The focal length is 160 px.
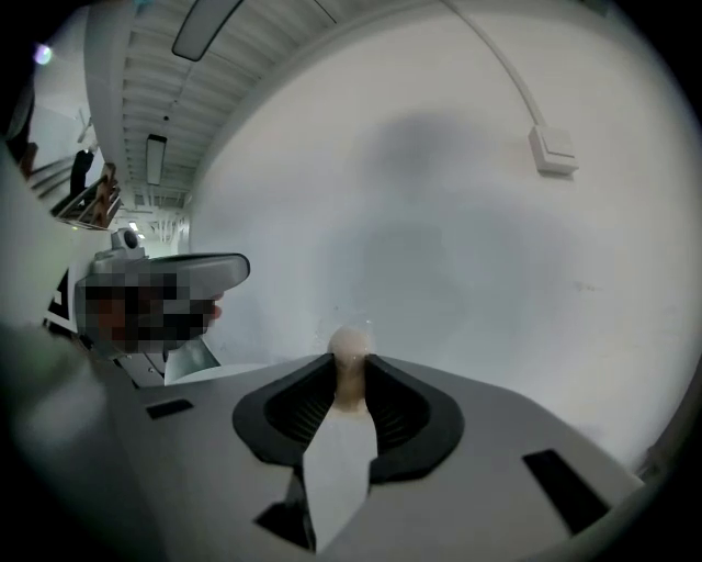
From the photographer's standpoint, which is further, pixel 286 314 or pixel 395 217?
pixel 286 314

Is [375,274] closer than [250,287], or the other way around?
[375,274]

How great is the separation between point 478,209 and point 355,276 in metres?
0.294

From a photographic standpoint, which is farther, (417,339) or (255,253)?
(255,253)

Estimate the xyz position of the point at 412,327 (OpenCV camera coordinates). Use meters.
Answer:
(0.134, 0.110, 0.335)

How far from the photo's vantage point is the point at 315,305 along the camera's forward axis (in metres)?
0.482

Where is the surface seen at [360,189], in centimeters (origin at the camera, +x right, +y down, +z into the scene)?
(2.3, -20.7, 36.7)

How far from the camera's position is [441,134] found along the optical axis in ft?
0.834

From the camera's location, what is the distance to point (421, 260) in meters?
0.313

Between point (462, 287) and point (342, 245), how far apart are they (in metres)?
0.282

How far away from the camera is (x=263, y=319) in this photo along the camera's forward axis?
26.22 inches

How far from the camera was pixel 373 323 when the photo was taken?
38.5 cm

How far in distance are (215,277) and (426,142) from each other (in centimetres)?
42.0

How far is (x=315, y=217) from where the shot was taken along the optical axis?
45.0 centimetres

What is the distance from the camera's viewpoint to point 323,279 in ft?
1.493

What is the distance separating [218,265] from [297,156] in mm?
543

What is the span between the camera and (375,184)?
0.346 metres

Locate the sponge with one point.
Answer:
[349,350]
